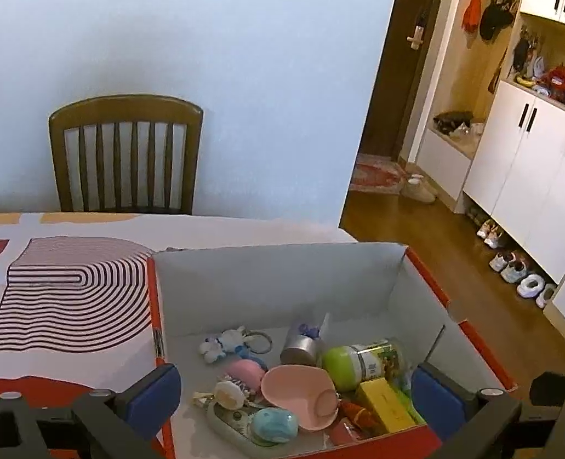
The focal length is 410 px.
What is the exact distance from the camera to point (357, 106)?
50.75 inches

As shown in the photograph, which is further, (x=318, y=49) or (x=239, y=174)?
(x=239, y=174)

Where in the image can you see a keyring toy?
[224,342]

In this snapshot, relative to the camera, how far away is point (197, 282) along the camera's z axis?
395mm

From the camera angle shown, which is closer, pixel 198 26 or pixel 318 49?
pixel 198 26

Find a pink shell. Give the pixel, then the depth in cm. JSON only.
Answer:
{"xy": [298, 396], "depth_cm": 36.4}

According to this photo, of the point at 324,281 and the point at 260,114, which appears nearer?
the point at 324,281

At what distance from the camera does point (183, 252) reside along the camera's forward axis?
373mm

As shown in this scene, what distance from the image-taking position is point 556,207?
5.785 ft

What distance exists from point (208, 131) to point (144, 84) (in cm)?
24.9

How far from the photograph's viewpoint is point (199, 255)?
0.381 m

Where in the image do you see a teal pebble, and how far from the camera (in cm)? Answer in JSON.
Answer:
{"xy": [274, 425], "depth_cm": 31.0}

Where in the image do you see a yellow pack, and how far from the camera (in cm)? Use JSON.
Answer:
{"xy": [386, 405], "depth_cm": 34.8}

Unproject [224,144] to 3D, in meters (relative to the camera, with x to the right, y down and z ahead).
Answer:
(-0.182, -0.269, 1.267)

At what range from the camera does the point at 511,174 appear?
2.095 metres

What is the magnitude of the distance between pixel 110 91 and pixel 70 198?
346mm

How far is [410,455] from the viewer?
0.854ft

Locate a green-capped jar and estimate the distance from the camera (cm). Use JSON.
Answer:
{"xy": [364, 358], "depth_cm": 37.9}

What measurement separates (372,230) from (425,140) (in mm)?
1133

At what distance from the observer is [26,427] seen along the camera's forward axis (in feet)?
0.227

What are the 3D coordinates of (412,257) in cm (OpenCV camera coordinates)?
(14.4, 2.9, 44.0)

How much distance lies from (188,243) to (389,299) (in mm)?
286

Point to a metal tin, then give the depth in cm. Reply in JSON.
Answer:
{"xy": [301, 347], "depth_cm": 38.9}
